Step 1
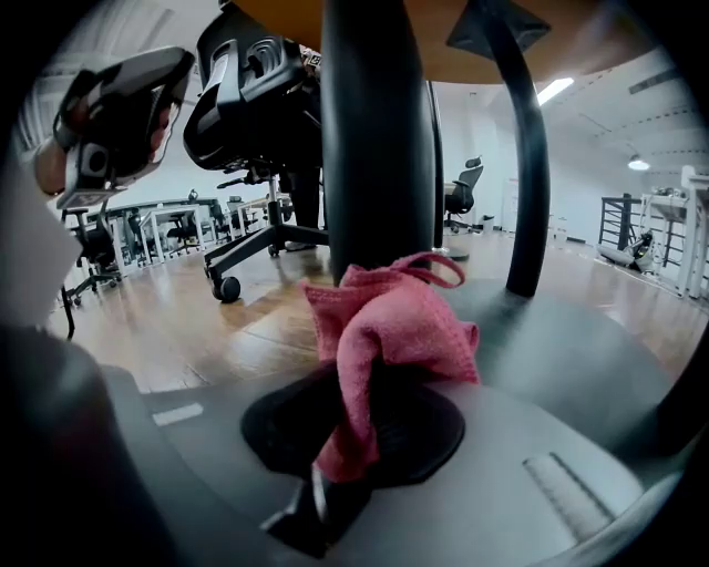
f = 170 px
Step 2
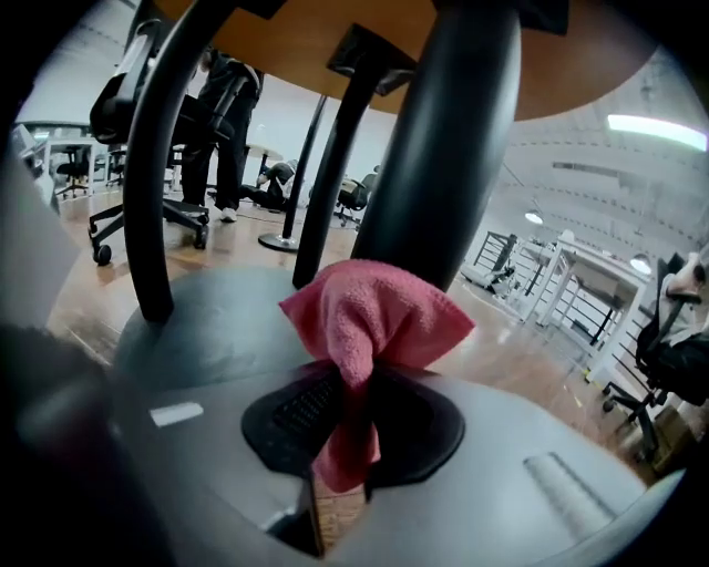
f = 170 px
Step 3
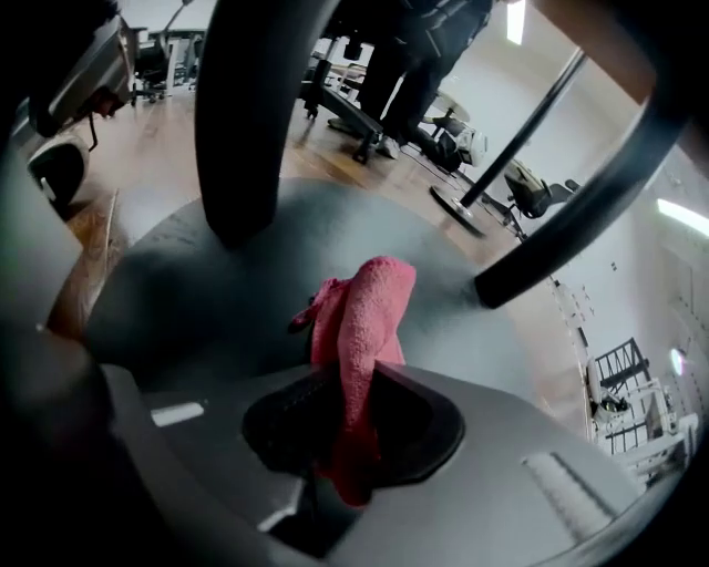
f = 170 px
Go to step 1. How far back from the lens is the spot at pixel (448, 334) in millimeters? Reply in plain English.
Relative to the camera, the spot at pixel (448, 334) sits at a depth of 79 mm.
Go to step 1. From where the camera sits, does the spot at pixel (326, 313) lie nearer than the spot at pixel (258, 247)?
Yes
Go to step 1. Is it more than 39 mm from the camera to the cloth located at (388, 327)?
Yes
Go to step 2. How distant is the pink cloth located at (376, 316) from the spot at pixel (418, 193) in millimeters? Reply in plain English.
From the spot at pixel (418, 193) to the pink cloth located at (376, 316) it is 81 mm.
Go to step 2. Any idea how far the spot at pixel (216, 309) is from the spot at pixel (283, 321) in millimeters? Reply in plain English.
Straight-line distance, the spot at pixel (216, 309) to the spot at pixel (283, 321): 159 mm.
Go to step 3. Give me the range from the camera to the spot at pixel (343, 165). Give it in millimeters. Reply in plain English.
The spot at pixel (343, 165) has a depth from the camera of 356 mm.
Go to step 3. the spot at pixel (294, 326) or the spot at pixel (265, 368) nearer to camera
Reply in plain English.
Between the spot at pixel (294, 326) and the spot at pixel (265, 368), the one more in the foreground is the spot at pixel (265, 368).
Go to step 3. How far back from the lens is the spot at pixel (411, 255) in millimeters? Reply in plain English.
Along the camera's viewing axis, the spot at pixel (411, 255) is 231 mm out.
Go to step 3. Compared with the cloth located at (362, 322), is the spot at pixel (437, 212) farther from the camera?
Yes
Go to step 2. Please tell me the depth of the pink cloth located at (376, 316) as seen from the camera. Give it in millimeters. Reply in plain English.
The camera sees the pink cloth located at (376, 316) at a depth of 91 mm.
